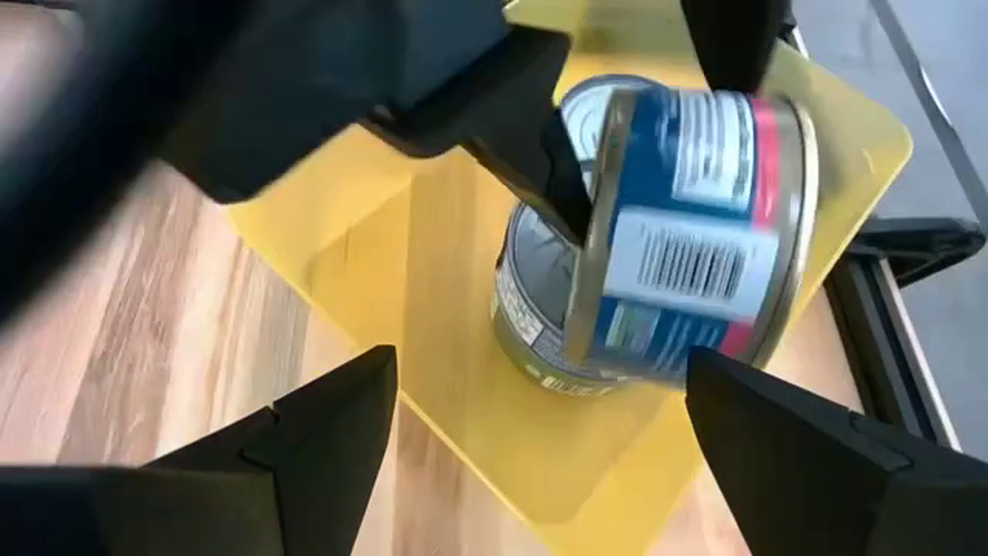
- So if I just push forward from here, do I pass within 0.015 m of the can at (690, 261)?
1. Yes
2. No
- 2. No
